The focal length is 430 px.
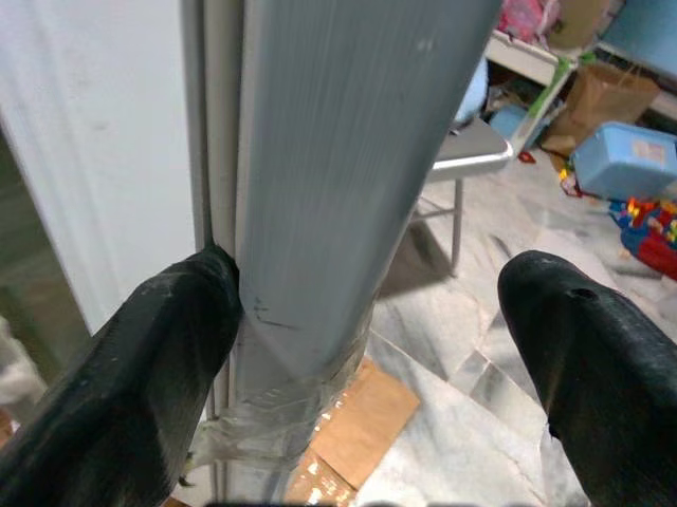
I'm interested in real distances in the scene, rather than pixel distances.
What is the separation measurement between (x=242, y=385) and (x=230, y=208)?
0.05 m

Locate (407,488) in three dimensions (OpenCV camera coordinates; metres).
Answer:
(0.130, 0.443, 0.805)

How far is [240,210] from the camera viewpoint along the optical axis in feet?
0.26

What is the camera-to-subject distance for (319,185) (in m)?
0.07

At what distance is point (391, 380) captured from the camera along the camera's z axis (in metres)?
0.94

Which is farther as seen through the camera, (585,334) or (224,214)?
(224,214)

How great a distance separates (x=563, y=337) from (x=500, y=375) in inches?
40.79

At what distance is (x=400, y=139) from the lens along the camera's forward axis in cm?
6.4

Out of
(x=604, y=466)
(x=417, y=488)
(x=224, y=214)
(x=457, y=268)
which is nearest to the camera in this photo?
(x=604, y=466)

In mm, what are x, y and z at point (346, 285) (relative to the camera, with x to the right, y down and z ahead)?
(1, 6, 83)

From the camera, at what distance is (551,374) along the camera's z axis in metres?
0.08

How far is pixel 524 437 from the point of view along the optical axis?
3.027 feet

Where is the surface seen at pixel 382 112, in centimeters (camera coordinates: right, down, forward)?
(0.6, -2.0, 6.1)

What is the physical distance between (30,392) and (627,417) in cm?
46.1

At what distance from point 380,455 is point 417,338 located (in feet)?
0.95

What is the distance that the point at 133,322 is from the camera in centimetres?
6.5

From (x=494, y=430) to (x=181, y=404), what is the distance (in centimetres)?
98.8

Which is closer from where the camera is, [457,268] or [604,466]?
[604,466]

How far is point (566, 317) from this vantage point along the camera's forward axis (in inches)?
2.96

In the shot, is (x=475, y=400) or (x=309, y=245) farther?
(x=475, y=400)

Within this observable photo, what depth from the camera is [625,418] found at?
6.1 centimetres

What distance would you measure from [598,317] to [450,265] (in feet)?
3.88

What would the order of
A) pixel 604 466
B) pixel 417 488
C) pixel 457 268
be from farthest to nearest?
1. pixel 457 268
2. pixel 417 488
3. pixel 604 466
